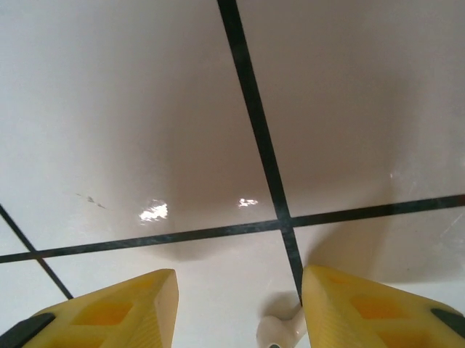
If the gripper were to line up with the earbud at column 280, row 333, would it shift left or right?
Answer:
right
how far away is the earbud at column 280, row 333 from the camera in this shot
In inches, please. Leave out the unit.
Answer:
4
